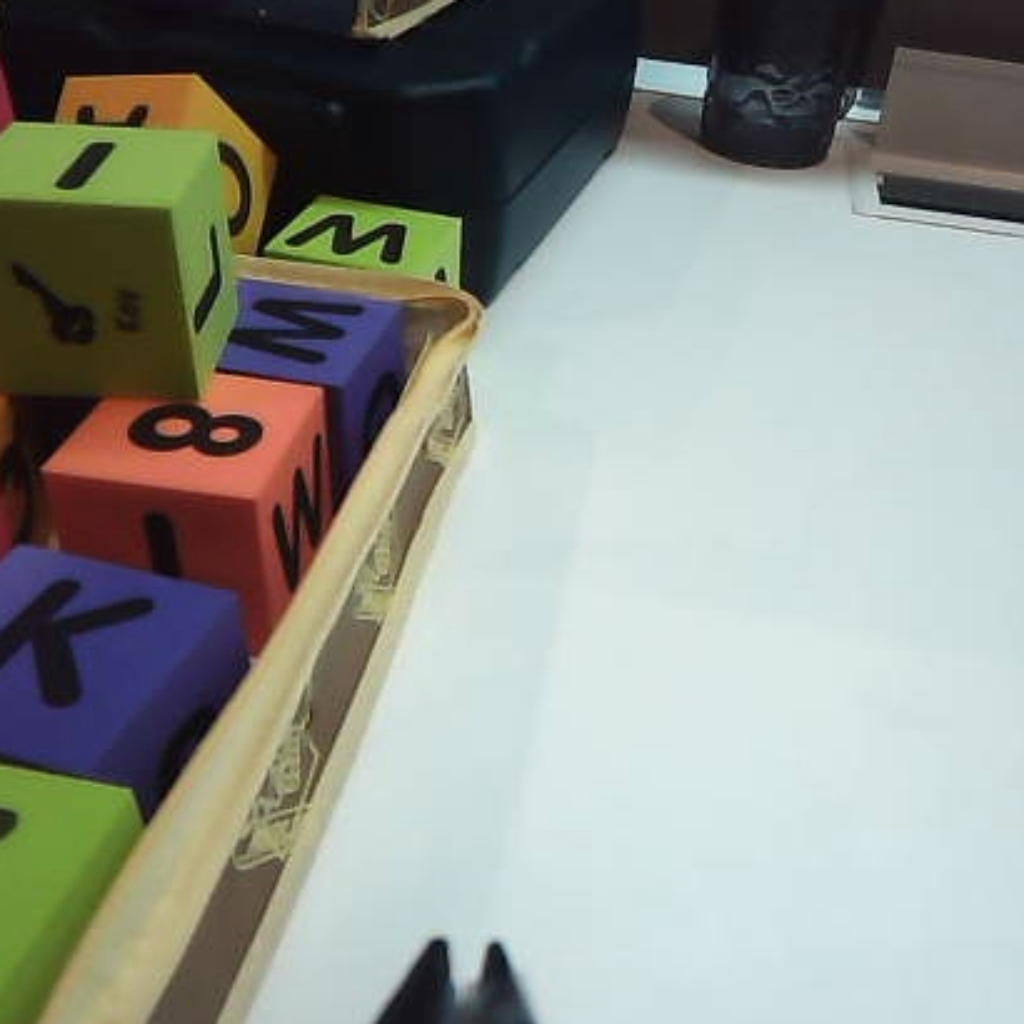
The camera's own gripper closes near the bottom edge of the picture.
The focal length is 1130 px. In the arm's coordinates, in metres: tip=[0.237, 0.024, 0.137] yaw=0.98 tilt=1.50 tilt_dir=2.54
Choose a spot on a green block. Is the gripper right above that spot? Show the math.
Green block: at (91, 258)
Going straight down, the gripper lands: below the image
Error right in the image: about -0.103 m
Error up in the image: about 0.195 m
Image right, in the arm's axes = (cos(yaw), sin(yaw)) = (cos(0.98), sin(0.98)) = (0.557, 0.830)
Image up, in the arm's axes = (-sin(yaw), cos(yaw)) = (-0.830, 0.557)
Move = error right * image right + error up * image up = -0.103 * (0.557, 0.830) + 0.195 * (-0.830, 0.557) = (-0.219, 0.023) m
New position = tip + move = (0.237, 0.024) + (-0.219, 0.023) = (0.018, 0.047) m
Distance to move = sqrt((-0.219)^2 + 0.023^2) = 0.220 m
Lined up (within 0.02 m)? 0.220 >= 0.02, so no
